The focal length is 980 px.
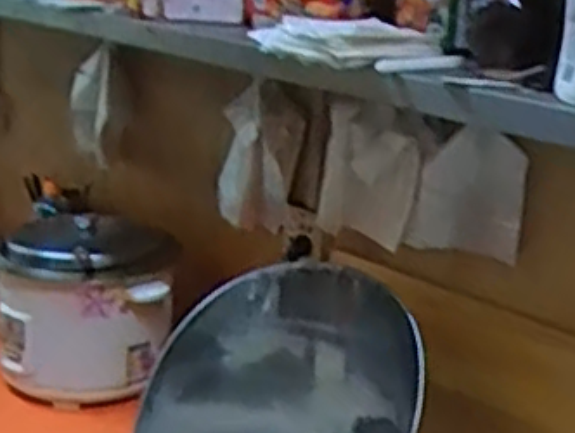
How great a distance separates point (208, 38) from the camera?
129.7 centimetres

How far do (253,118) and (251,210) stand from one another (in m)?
0.157

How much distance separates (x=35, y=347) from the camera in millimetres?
1574

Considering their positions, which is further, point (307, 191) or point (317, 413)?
point (307, 191)

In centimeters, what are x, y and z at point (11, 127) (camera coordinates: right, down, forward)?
(-62.3, -20.1, 221.6)

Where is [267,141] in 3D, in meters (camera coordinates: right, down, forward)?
(-0.030, -0.114, 1.481)

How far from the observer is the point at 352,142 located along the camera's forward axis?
1.316m

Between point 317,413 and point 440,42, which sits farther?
point 317,413

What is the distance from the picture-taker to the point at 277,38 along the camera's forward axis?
3.513ft

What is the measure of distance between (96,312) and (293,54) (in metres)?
0.686

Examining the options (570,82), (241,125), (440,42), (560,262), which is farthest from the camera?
(241,125)

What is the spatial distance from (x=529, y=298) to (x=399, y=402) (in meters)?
0.252

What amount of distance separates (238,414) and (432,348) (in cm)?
28.9

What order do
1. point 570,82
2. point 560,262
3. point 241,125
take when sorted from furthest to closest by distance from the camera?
point 241,125 → point 560,262 → point 570,82

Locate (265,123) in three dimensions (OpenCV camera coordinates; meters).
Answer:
(-0.033, -0.140, 1.476)

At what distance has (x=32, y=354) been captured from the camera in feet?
5.201

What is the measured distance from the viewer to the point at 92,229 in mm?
1609

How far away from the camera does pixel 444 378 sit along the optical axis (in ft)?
4.565

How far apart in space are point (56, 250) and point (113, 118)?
0.281 meters

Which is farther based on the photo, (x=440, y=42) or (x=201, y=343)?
(x=201, y=343)

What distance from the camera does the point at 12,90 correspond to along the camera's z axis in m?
2.158

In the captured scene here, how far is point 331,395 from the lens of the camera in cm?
135.7

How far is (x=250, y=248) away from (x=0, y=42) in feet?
2.567
